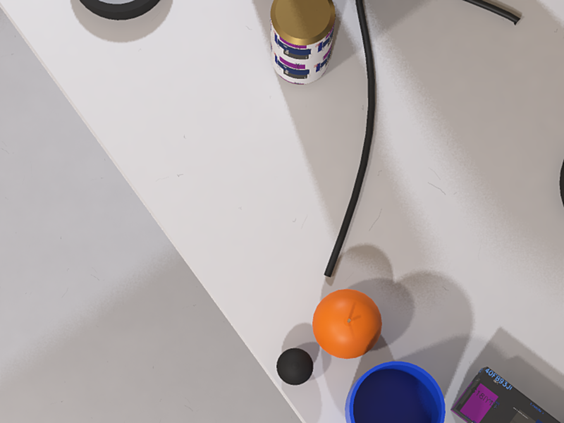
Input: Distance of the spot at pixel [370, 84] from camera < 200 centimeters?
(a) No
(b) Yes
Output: b
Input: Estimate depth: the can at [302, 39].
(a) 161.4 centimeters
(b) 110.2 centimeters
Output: b
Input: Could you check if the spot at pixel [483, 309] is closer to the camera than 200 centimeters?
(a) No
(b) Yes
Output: b
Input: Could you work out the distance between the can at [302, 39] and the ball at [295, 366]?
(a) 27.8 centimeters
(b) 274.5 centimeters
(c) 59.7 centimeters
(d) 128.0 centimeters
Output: a
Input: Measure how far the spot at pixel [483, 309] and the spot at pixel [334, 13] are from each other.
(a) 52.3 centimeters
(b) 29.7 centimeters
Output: b
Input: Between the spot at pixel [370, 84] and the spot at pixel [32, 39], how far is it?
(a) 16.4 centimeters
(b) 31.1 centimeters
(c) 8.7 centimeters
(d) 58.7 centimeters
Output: b
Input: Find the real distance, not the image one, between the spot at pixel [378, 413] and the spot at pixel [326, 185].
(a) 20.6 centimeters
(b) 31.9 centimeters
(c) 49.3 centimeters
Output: a
